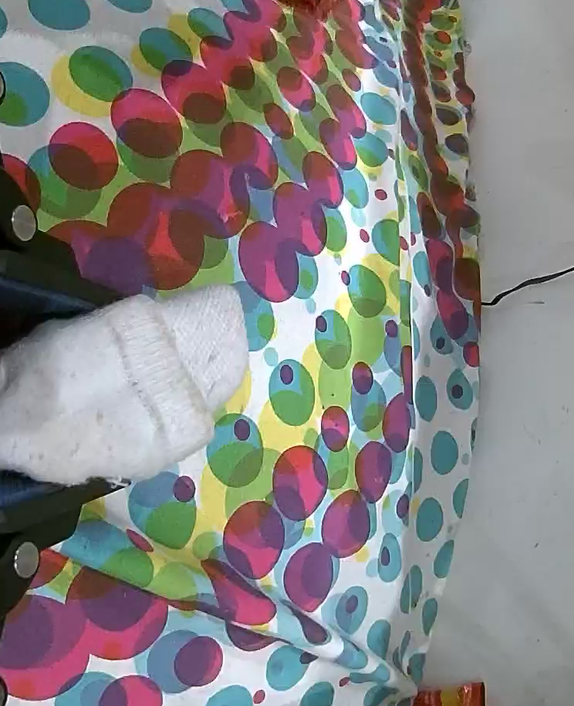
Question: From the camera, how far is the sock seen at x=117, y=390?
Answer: 90 mm

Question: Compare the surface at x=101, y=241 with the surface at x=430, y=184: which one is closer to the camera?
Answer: the surface at x=101, y=241

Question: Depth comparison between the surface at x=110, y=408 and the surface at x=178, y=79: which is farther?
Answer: the surface at x=178, y=79

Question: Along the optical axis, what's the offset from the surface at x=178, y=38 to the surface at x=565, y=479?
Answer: 74 mm

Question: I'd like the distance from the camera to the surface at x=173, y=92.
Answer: 154 mm

